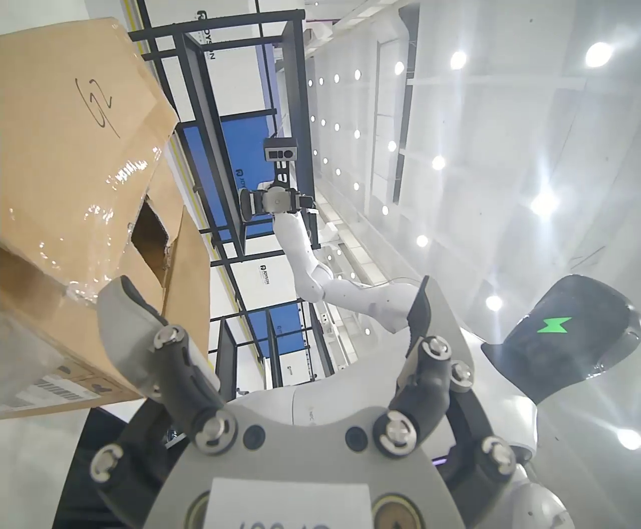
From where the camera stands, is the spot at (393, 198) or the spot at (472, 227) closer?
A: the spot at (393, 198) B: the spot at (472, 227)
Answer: B
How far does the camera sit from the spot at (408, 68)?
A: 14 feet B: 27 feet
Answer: A
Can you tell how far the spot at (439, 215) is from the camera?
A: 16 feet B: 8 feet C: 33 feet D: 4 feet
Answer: A
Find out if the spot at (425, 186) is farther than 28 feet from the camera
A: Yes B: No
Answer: B
